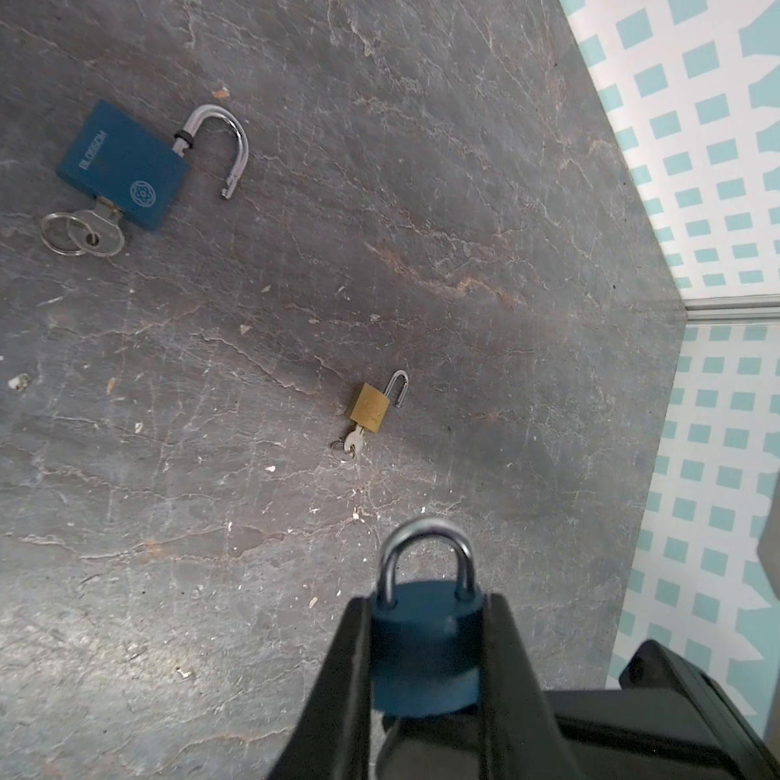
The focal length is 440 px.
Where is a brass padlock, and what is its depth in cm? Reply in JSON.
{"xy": [369, 404], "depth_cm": 28.6}
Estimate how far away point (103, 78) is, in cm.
19.0
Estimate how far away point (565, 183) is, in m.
0.456
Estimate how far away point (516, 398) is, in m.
0.418
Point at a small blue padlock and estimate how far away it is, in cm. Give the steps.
Pixel: (426, 615)
Edges: (371, 616), (481, 617)
Apparent span = √((481 − 371)² + (617 − 616)²) = 110 px
Physical span ≈ 2.1 cm
Distance from the camera = focal length × physical span / apparent span = 440 × 2.1 / 110 = 8.4 cm
